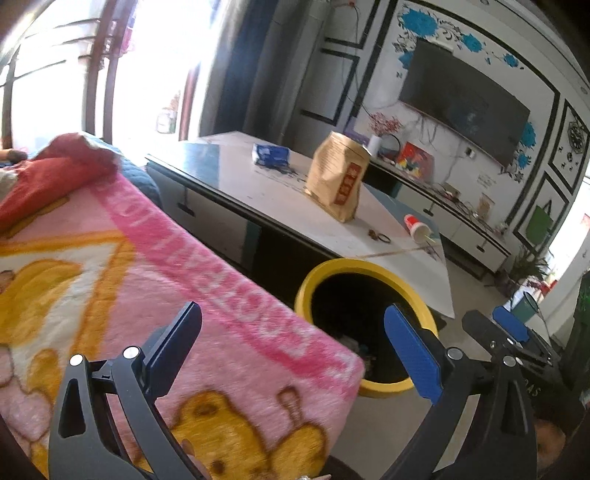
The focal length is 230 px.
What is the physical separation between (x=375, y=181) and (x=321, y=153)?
3.964 feet

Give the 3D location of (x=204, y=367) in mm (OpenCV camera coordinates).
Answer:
(-79, 111, 169)

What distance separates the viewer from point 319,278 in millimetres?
387

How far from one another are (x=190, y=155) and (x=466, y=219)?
201.3 cm

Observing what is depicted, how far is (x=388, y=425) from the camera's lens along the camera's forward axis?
23.46 inches

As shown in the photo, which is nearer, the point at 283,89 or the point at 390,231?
the point at 390,231

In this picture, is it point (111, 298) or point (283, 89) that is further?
point (283, 89)

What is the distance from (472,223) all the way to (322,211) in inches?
62.97

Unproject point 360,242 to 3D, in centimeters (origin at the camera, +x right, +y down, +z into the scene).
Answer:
(19.8, -0.2, 66.3)

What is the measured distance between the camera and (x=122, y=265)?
21.6 cm

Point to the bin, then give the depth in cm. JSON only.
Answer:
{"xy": [369, 267], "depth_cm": 44.1}

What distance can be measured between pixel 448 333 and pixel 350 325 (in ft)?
3.575

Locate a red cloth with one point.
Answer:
(48,174)

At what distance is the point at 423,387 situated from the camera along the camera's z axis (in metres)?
0.061

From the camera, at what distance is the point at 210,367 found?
171mm

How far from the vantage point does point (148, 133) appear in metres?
2.142

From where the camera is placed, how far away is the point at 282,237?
63.4cm

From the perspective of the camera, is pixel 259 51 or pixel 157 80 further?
pixel 157 80

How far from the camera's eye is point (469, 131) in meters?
1.385

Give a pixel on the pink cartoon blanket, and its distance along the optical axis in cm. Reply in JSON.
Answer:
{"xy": [155, 266], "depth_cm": 23.4}
